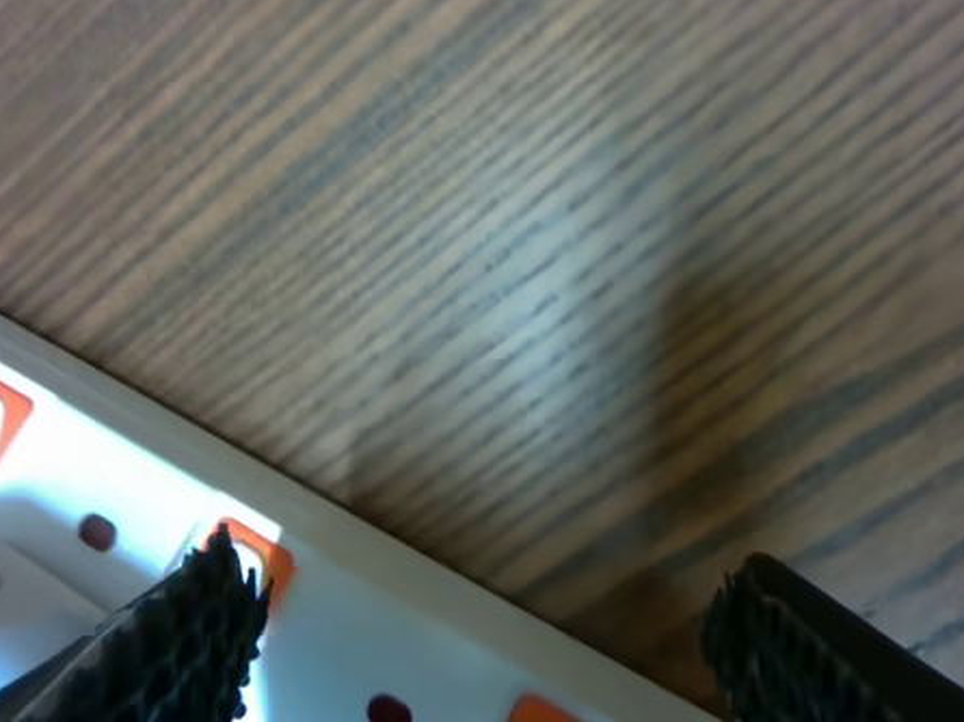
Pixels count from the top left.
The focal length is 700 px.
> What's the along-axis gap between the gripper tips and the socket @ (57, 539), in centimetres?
approx. 1.4 cm
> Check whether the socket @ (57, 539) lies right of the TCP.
no
